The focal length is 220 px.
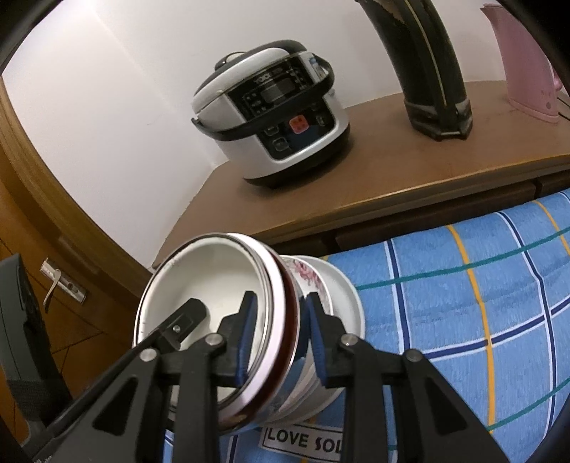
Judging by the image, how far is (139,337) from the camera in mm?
121

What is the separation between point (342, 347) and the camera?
70 mm

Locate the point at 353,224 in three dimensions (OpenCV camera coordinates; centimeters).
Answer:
(9.1, -2.3, 25.4)

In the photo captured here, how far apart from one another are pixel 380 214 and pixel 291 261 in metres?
0.115

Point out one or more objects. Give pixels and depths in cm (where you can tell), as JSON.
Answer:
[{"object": "floral plates", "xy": [306, 274], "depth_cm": 20.3}, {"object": "blue plaid cloth", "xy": [463, 303]}, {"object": "plain white plate", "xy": [344, 299], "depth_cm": 20.7}]

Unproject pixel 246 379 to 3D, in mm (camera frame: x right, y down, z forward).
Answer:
(-11, 49, 68)

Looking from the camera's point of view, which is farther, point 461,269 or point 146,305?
point 461,269

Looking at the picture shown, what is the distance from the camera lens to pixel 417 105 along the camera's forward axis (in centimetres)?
21.4

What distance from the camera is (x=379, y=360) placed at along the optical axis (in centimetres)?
6.6

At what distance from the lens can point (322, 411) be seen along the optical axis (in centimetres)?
14.5

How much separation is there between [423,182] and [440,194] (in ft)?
0.083

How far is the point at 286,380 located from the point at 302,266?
13.5cm

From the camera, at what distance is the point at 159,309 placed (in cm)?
13.5

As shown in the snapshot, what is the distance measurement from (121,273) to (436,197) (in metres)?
0.525

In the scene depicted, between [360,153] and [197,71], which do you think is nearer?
[360,153]

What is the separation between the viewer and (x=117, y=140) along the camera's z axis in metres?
0.370

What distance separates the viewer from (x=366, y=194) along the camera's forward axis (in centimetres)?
22.6

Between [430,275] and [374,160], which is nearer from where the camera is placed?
[430,275]
